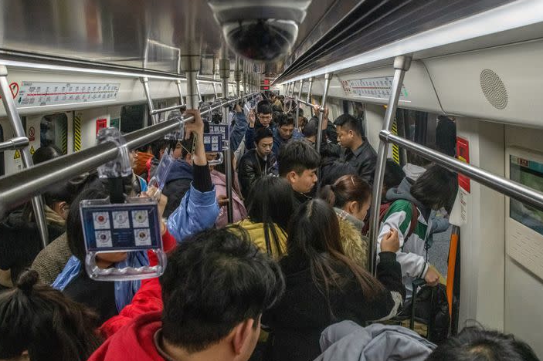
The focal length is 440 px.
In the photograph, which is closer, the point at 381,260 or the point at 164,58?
the point at 381,260

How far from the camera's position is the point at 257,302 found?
46.7 inches

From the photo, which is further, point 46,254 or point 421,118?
point 421,118

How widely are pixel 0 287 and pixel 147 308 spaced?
1919 millimetres

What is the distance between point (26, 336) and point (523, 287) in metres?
2.53

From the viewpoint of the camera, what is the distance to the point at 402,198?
2.99 m

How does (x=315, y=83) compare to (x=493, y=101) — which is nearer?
(x=493, y=101)

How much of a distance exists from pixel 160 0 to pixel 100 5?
17 centimetres

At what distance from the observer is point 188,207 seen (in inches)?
90.6

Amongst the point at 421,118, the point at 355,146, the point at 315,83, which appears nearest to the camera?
the point at 355,146

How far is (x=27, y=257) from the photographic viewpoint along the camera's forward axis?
253cm

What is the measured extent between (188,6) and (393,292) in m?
1.60

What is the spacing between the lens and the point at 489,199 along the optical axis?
8.65 feet

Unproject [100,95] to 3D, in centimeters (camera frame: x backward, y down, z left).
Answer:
(-433, -84, 168)

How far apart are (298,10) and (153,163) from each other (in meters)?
2.96

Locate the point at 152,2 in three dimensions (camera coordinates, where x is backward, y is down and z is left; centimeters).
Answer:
(-110, -45, 30)

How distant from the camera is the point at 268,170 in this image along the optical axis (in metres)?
4.95

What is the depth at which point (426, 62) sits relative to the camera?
249 cm

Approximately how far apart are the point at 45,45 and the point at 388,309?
1880mm

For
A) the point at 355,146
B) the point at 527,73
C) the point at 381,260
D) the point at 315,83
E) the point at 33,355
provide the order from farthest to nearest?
the point at 315,83, the point at 355,146, the point at 381,260, the point at 527,73, the point at 33,355

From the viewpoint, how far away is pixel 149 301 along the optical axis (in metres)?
1.66

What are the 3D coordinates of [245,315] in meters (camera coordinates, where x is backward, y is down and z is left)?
(-1.16, 0.36, 0.07)

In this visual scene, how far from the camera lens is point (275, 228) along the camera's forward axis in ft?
7.35
